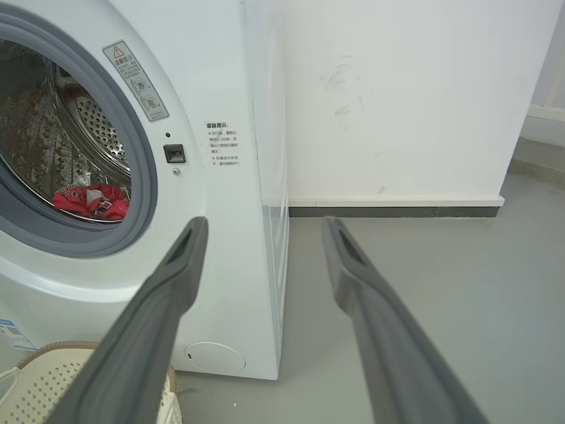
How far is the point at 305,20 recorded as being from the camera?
74.9cm

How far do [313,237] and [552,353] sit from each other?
0.62 m

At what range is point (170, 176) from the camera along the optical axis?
348 mm

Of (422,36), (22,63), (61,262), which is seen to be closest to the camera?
(61,262)

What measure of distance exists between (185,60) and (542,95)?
1.51 meters

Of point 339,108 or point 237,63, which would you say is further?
point 339,108

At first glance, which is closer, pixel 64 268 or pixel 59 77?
pixel 64 268

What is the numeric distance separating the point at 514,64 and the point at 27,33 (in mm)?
1002

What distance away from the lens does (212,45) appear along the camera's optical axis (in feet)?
0.82

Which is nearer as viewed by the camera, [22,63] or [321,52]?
[22,63]

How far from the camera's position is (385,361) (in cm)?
6.6

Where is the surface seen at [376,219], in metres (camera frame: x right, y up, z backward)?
(0.326, -0.026, -1.036)

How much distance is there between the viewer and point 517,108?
2.654 feet

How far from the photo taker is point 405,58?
0.77 meters

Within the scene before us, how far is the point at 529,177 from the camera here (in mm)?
1201

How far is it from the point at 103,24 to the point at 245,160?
18.9cm

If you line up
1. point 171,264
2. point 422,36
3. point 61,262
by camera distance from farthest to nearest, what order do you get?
point 422,36
point 61,262
point 171,264

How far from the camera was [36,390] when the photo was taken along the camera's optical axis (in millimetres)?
472

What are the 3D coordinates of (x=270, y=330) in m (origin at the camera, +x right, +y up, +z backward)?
(-0.021, -0.193, -0.475)

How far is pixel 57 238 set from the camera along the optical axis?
17.30 inches

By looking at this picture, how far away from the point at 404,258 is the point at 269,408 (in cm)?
55.3

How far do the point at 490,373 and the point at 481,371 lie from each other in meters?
0.02

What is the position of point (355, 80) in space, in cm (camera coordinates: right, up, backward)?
(20.1, 36.7, -81.6)
